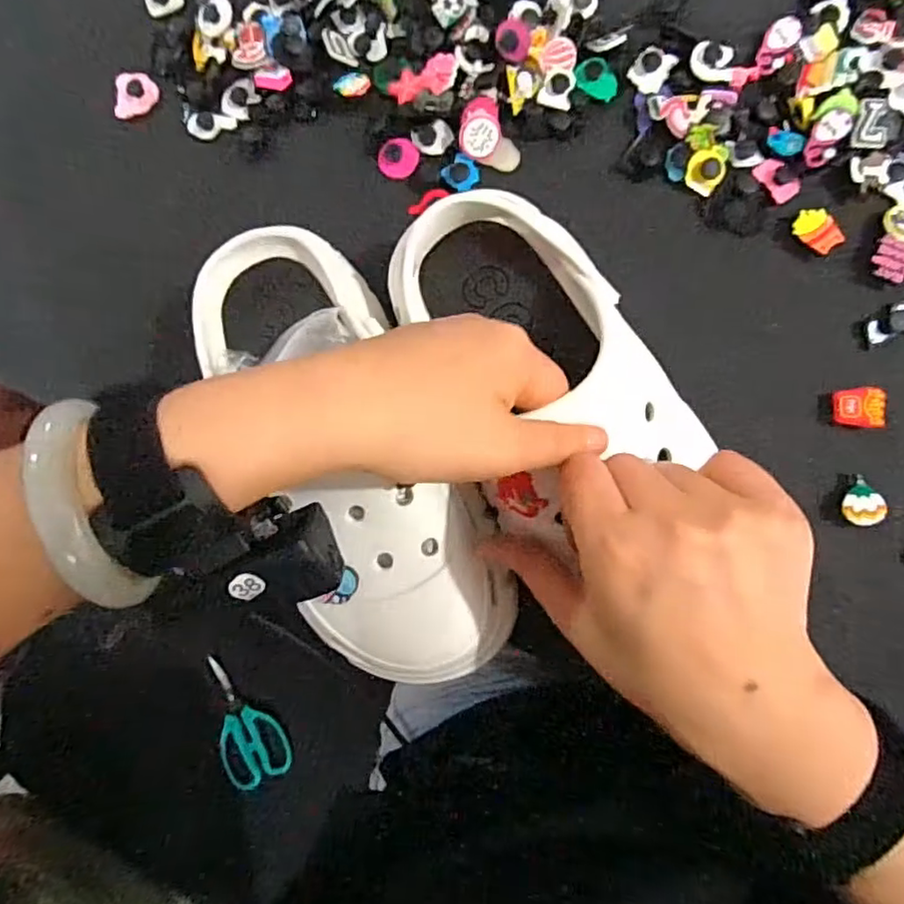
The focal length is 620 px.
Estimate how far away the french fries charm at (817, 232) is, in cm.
34.9
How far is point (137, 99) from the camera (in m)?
0.412
